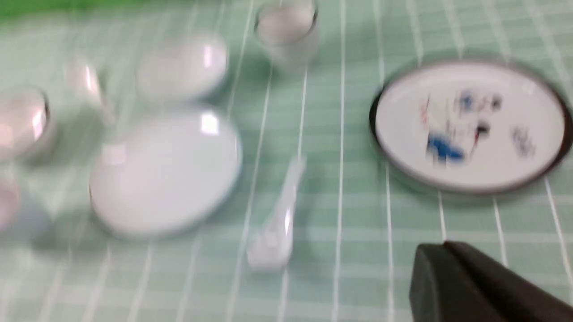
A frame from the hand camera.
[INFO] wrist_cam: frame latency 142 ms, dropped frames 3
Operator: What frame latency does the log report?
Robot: 142 ms
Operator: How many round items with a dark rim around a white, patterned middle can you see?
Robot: Just one.
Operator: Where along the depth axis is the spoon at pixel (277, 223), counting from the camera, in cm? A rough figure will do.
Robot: 41
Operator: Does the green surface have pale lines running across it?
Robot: Yes, pale lines cross the green surface.
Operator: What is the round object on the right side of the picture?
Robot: It's a white plate or tray with a dark rim and some blue, black and red markings.
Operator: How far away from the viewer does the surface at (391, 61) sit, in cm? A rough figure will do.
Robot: 51
